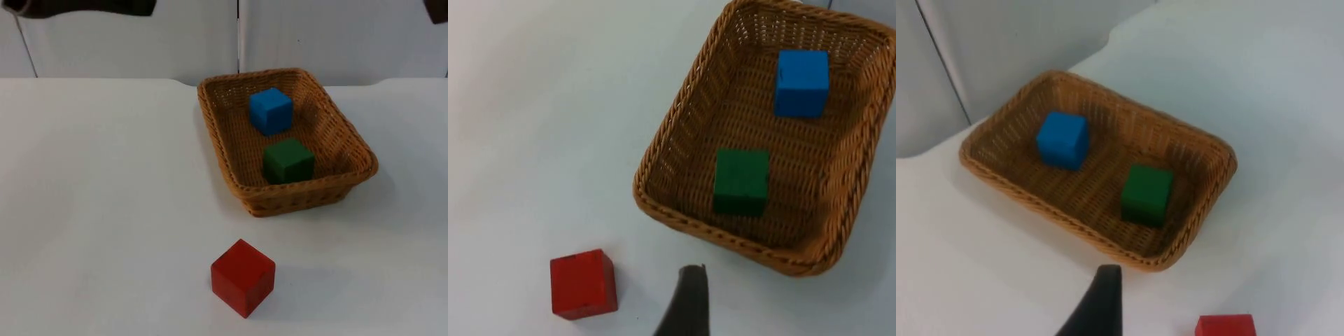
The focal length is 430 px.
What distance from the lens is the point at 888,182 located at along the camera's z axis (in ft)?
1.460

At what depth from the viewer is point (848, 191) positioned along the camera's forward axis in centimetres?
37.6

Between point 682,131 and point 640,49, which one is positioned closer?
point 682,131

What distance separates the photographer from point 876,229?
42.5cm

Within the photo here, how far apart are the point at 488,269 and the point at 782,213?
30.9 centimetres

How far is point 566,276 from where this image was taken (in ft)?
1.274

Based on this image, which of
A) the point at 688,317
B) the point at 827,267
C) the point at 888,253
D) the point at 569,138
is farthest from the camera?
the point at 569,138

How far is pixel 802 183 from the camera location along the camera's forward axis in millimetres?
442

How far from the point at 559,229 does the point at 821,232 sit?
0.873ft

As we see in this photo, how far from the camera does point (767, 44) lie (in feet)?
1.689

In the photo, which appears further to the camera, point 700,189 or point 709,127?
point 709,127

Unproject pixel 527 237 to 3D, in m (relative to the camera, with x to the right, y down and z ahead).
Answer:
(-0.154, 0.062, 0.460)

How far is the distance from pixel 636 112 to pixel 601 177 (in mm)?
94

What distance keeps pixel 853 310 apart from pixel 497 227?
0.370 metres

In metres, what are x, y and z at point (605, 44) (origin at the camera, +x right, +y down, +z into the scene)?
(-0.088, -0.182, 0.570)

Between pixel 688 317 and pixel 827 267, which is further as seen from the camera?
pixel 827 267

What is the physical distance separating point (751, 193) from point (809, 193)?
8.5 cm

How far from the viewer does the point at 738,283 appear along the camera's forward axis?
41.5cm

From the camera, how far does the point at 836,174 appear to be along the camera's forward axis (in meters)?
0.418

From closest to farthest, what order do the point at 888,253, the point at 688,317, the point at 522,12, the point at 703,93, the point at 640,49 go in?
the point at 688,317 < the point at 888,253 < the point at 703,93 < the point at 640,49 < the point at 522,12

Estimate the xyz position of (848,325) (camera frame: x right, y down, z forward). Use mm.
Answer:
(160, 132, 389)

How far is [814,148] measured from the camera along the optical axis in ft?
1.503

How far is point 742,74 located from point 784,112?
3.01 inches
